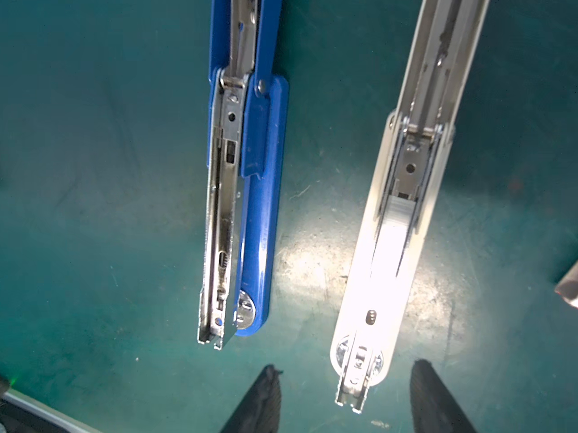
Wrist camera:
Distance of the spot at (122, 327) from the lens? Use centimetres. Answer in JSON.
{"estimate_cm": 27}
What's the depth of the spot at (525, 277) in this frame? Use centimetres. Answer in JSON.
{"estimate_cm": 14}
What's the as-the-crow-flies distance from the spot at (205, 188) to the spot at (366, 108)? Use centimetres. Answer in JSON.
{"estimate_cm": 11}
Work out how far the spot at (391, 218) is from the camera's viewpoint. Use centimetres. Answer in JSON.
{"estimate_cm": 13}
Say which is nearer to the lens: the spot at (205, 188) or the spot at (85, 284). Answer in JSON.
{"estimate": "spot at (205, 188)"}
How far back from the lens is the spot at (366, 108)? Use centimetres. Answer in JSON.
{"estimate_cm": 15}
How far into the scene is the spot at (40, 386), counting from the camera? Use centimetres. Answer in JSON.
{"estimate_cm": 33}
